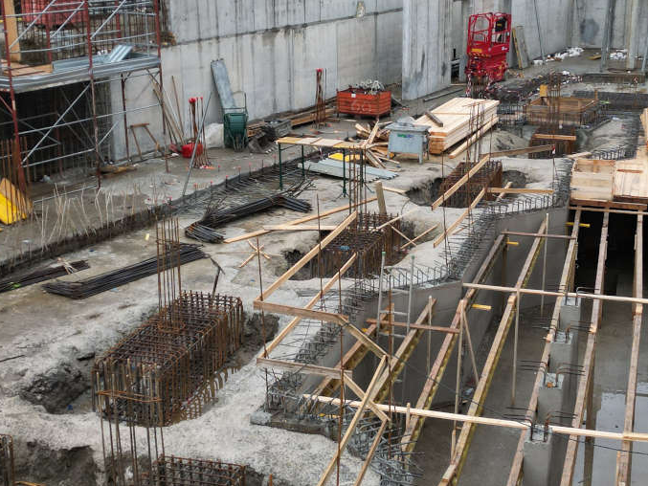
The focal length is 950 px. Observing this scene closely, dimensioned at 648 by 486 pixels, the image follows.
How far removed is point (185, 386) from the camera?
11.3 metres

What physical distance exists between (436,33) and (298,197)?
1311 cm

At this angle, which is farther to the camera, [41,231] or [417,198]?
[417,198]

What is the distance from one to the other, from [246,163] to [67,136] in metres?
3.80

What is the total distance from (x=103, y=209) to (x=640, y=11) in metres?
22.6

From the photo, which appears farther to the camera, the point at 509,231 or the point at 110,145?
the point at 110,145

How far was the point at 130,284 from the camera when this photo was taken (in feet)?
46.5

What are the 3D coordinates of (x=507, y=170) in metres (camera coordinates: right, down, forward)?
(3.84, -1.52, 19.64)

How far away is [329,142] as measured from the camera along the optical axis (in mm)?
19002

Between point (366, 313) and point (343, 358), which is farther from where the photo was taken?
point (366, 313)

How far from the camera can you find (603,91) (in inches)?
1105

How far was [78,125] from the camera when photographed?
19.8m

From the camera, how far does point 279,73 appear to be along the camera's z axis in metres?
25.1

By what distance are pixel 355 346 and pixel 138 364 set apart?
2.61 meters

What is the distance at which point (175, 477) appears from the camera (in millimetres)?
9348

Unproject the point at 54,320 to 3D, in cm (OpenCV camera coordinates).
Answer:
(-362, 104, 1281)

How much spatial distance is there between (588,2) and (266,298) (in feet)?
109

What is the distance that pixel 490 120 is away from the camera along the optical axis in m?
22.3

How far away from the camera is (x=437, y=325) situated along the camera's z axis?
13851mm

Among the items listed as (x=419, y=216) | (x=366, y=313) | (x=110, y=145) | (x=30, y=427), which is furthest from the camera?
(x=110, y=145)

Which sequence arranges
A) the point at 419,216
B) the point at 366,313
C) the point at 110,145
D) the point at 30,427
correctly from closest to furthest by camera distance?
the point at 30,427 → the point at 366,313 → the point at 419,216 → the point at 110,145

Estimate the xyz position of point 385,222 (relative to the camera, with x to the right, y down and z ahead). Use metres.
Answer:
(1.02, -0.35, 15.66)

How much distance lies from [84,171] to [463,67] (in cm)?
1587
